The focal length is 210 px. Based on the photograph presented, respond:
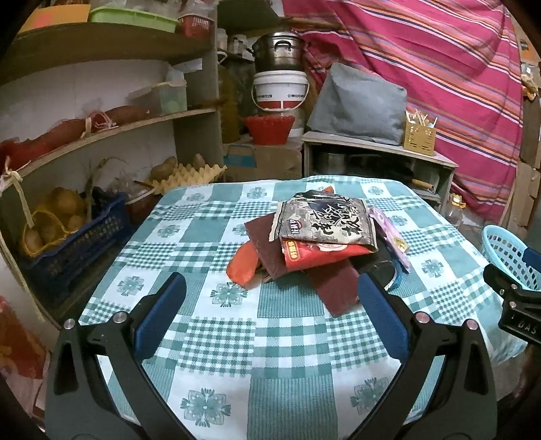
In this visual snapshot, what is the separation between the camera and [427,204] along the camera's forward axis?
17.65 inches

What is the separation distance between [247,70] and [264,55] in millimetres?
217

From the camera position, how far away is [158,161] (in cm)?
85.2

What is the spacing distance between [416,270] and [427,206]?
0.274 meters

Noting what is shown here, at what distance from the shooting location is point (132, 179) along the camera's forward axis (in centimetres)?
59.7

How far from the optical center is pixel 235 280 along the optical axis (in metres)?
0.272

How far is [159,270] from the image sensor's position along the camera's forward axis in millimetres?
296

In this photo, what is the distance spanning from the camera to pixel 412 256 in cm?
29.8

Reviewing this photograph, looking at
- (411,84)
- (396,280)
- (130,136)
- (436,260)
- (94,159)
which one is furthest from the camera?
(411,84)

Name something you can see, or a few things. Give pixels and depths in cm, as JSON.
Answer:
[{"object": "grey-and-black snack packet", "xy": [324, 219], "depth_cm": 23.9}, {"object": "red packet", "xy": [317, 254], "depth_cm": 21.3}, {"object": "orange wrapper", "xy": [241, 267], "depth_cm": 28.3}, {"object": "counter", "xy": [216, 341], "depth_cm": 19.9}]

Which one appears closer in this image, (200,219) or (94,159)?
(200,219)

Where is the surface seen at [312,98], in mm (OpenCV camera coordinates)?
(246, -674, 1059)

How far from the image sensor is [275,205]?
476mm

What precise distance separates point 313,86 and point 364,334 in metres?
1.266

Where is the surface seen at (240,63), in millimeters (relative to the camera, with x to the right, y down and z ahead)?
(-183, -916, 1014)

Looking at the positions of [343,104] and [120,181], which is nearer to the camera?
[120,181]

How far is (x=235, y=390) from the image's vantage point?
147 mm

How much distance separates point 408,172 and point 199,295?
41.96 inches
